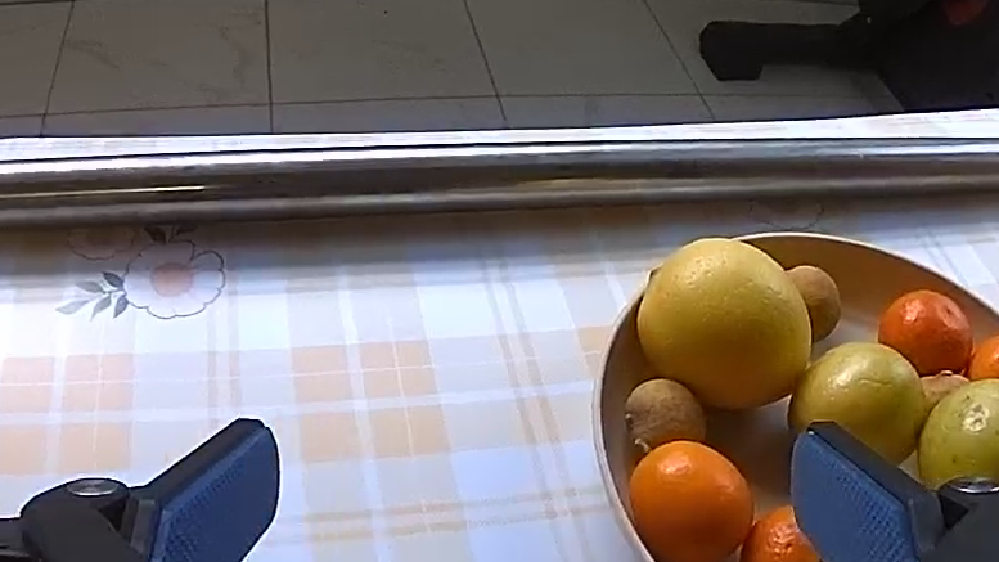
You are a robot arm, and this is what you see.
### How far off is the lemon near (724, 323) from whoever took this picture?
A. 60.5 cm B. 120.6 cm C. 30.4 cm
C

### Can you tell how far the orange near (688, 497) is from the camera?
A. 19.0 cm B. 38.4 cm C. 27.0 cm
C

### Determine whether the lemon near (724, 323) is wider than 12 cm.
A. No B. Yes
A

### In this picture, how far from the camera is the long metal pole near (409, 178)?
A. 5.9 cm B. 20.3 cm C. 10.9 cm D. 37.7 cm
D

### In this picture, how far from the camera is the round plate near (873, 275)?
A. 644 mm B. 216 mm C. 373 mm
C

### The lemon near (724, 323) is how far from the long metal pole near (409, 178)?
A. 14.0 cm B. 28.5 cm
A

